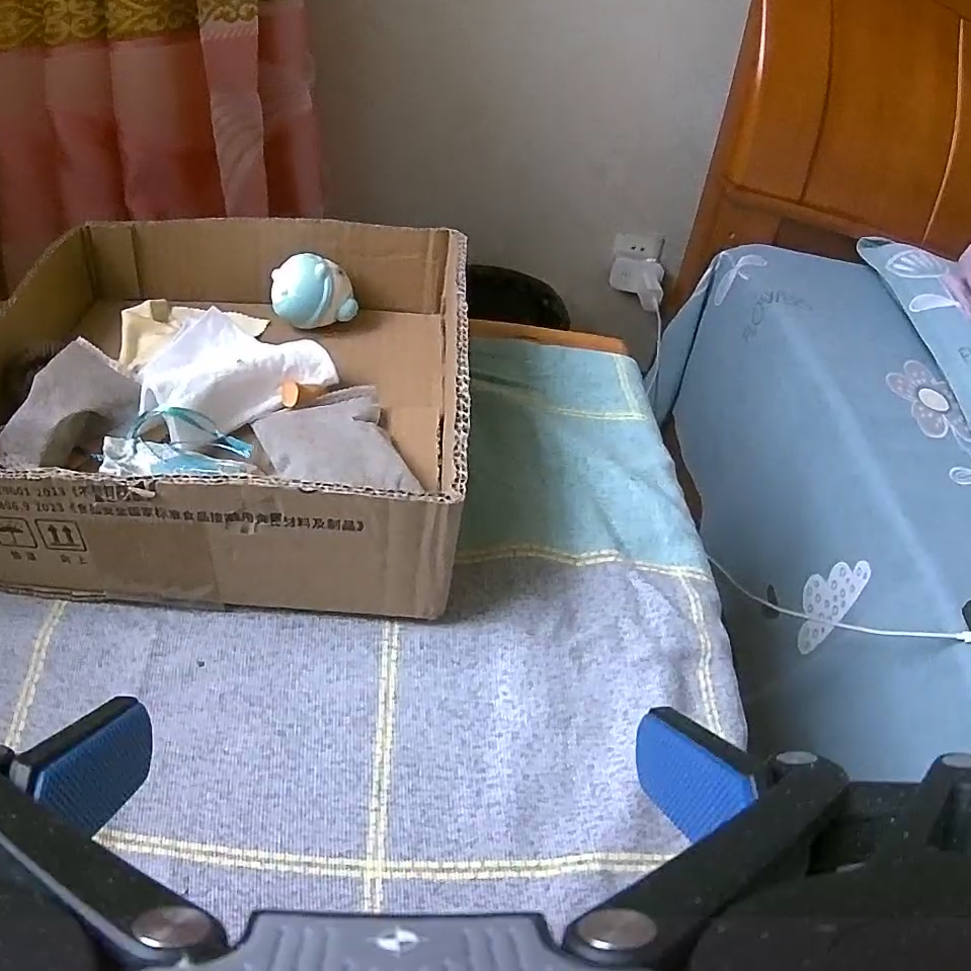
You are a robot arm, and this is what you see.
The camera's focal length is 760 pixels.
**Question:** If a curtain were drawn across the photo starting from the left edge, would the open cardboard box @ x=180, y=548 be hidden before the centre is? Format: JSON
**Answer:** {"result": "yes"}

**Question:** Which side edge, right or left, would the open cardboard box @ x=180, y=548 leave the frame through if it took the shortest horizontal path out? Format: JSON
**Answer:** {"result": "left"}

